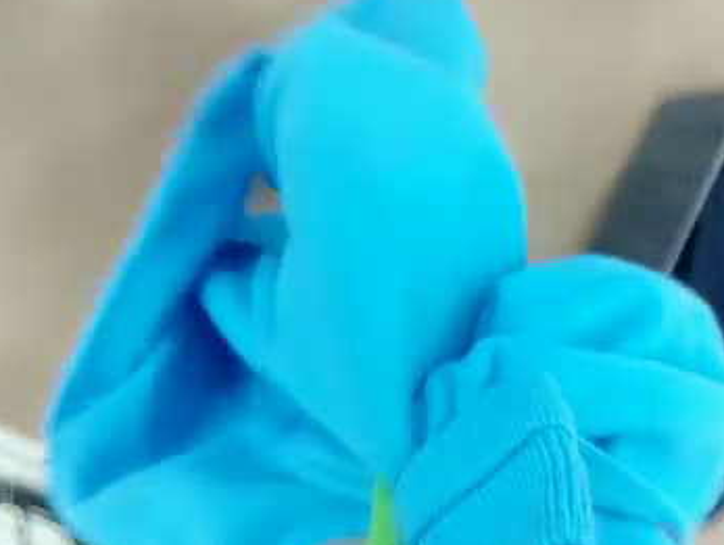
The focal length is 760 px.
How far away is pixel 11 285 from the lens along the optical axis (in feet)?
1.718

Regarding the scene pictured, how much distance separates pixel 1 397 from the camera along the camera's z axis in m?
0.536

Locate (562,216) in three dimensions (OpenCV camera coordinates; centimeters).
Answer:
(15.7, -4.6, 58.4)

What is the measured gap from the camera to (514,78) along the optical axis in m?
0.556

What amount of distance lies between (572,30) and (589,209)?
144 mm

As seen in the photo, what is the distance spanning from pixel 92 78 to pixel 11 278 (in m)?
0.155

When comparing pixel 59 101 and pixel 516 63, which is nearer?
pixel 59 101

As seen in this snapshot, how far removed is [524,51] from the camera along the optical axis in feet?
1.815

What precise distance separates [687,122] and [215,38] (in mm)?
346

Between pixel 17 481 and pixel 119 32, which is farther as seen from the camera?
pixel 17 481

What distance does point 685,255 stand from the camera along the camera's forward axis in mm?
533

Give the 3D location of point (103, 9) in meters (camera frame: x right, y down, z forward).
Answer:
(-0.186, -0.186, 0.498)

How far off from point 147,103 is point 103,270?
0.403 ft

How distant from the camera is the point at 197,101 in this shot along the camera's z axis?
0.522 meters

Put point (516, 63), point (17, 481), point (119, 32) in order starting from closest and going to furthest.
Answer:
point (119, 32) → point (516, 63) → point (17, 481)

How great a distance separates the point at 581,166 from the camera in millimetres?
578

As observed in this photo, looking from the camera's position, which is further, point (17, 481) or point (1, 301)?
point (17, 481)

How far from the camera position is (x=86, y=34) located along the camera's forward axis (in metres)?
0.499

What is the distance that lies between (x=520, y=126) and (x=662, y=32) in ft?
0.489

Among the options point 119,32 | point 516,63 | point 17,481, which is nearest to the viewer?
point 119,32

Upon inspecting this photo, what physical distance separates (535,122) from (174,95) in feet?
0.880

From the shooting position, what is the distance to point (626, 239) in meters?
0.538

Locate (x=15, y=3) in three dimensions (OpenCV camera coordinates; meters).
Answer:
(-0.252, -0.194, 0.485)
